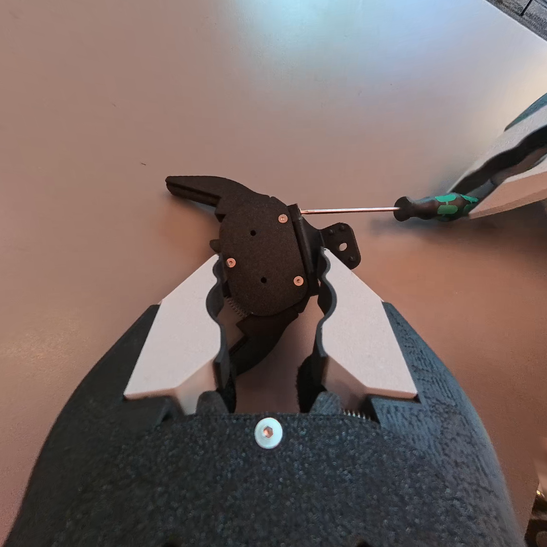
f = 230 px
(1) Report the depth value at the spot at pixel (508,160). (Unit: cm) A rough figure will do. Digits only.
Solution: 17
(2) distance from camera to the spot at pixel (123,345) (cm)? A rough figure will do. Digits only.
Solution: 7
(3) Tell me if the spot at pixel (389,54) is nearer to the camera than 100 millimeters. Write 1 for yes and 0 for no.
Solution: 0
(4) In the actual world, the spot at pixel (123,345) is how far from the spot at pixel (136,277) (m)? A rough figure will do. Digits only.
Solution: 0.09
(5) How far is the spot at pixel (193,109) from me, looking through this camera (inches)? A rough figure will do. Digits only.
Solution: 7
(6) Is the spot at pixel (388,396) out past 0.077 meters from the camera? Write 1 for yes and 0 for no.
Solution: 0
